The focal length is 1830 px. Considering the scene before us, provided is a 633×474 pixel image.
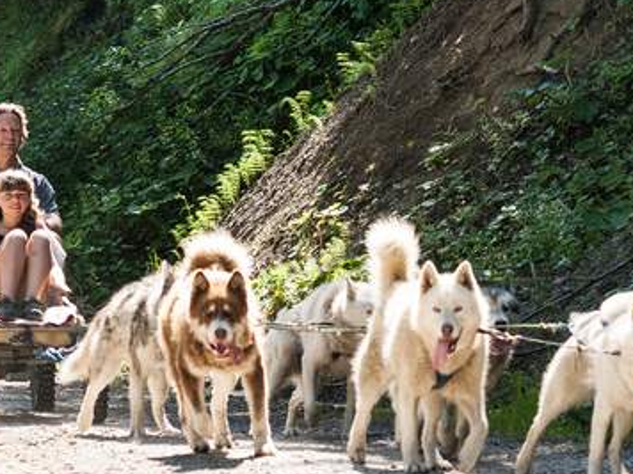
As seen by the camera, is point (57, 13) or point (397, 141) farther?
point (57, 13)

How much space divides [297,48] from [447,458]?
1288cm

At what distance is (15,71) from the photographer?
1295 inches

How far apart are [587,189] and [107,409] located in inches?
188

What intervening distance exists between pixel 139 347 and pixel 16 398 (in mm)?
3981

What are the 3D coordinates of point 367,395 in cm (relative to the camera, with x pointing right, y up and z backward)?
(33, -103, -1197)

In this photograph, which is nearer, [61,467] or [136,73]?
[61,467]

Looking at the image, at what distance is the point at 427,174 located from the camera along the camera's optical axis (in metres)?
18.4

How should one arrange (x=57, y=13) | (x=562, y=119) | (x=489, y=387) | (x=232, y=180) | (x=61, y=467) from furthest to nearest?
(x=57, y=13) > (x=232, y=180) > (x=562, y=119) > (x=489, y=387) > (x=61, y=467)

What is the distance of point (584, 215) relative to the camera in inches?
638

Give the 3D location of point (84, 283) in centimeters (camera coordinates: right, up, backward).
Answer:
(-282, -56, -2228)

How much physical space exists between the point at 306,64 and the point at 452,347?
42.8 ft

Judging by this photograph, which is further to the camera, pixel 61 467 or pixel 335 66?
pixel 335 66

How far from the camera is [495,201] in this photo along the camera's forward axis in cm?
1718

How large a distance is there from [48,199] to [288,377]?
2772mm

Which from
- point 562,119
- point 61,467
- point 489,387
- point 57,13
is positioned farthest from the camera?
point 57,13

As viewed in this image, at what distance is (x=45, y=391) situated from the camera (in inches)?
585

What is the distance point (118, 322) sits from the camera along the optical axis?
43.3 feet

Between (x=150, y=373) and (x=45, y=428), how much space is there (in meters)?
0.96

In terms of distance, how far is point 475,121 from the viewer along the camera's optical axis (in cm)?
1854

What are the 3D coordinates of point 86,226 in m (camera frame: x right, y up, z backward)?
(-2.91, 0.14, -23.11)

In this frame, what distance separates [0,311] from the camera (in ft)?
44.4

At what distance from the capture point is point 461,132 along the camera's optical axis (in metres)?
18.5
